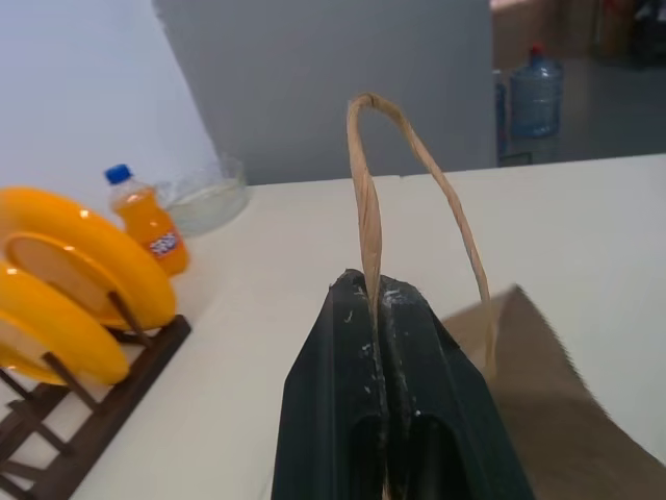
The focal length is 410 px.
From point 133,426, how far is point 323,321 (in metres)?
0.358

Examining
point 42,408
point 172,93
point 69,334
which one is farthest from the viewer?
point 172,93

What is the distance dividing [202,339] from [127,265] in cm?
12.0

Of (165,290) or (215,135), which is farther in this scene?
(215,135)

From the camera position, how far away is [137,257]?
1.132 feet

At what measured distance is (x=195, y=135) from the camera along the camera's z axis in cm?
75.0

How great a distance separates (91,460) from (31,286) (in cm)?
15.7

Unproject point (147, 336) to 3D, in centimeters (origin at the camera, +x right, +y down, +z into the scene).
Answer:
(-18.4, 8.4, 40.4)

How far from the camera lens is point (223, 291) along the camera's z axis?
1.595ft

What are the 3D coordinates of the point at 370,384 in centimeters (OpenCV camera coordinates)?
(0.6, 2.0, 6.1)

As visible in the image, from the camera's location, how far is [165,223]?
0.516m

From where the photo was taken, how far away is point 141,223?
494mm

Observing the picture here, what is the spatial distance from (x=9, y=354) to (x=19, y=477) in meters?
0.103

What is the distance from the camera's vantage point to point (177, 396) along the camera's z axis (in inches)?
14.61

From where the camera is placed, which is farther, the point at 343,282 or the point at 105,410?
the point at 105,410

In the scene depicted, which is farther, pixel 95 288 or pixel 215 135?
pixel 215 135

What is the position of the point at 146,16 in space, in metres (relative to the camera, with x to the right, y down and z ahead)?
(-0.298, -0.380, 0.648)

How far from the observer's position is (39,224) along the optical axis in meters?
0.327

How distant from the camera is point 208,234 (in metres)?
0.617

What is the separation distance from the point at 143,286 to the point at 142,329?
59 mm

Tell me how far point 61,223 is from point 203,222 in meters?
0.298

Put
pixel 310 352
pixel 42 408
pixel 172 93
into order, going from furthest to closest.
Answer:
pixel 172 93
pixel 42 408
pixel 310 352

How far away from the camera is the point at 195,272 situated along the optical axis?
539mm
